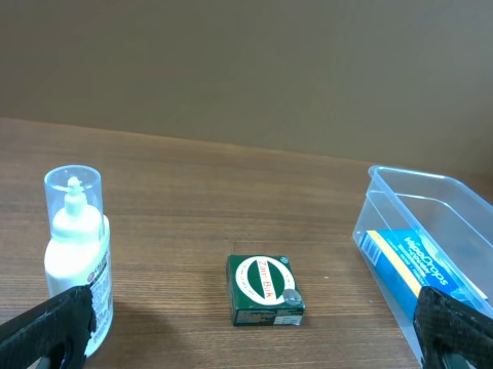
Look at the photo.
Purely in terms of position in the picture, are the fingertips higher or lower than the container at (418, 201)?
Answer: lower
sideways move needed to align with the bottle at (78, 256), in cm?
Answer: left by 10.5 cm
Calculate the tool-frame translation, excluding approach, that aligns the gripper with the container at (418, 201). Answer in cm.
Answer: right by 20.6 cm; down by 13.4 cm
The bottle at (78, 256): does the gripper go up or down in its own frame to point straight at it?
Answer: down
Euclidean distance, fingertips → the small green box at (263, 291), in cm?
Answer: 20.8 cm
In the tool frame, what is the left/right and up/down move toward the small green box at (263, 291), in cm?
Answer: right by 0.5 cm; down by 14.2 cm
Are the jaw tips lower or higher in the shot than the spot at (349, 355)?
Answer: higher
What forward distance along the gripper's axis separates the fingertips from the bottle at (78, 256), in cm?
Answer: 8.6 cm
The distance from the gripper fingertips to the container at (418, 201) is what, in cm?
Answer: 39.0 cm
